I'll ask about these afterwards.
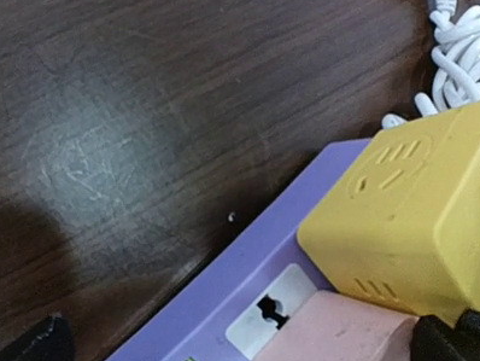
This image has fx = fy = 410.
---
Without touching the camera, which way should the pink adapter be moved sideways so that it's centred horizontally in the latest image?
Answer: left
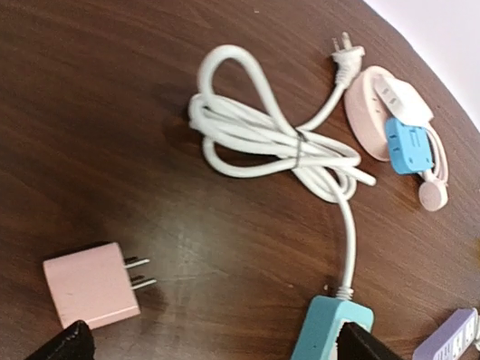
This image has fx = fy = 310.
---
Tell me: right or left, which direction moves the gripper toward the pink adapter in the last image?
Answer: left
